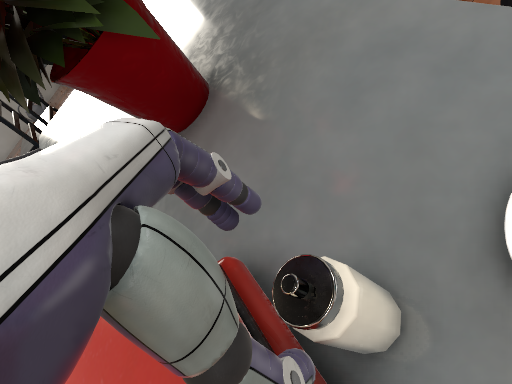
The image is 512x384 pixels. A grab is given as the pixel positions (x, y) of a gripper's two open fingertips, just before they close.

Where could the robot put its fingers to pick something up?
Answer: [[299, 349], [336, 246]]

